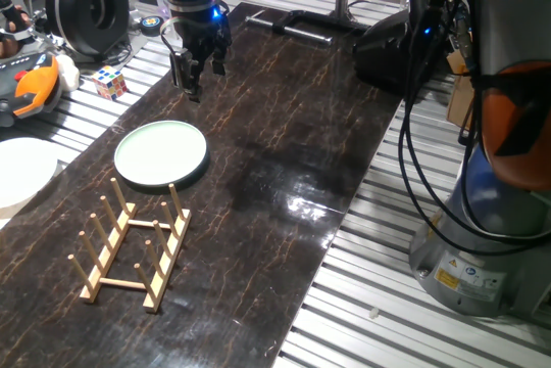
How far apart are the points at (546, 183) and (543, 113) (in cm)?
7.5
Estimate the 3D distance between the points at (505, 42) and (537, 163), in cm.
12.6
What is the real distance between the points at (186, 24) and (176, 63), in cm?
6.1
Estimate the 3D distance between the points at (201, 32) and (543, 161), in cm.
49.3
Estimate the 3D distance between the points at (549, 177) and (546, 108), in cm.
7.3
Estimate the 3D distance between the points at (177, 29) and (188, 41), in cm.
2.5
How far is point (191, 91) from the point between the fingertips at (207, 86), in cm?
6.1
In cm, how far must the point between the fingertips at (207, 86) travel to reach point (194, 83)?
6.9
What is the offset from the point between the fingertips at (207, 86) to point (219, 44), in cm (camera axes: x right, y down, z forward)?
2.6, -6.1, -4.2
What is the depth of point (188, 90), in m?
0.778
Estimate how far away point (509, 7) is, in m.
0.449
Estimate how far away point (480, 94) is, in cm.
51.5
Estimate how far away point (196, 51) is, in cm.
74.0
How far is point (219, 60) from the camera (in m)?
0.833
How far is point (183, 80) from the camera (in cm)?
73.8
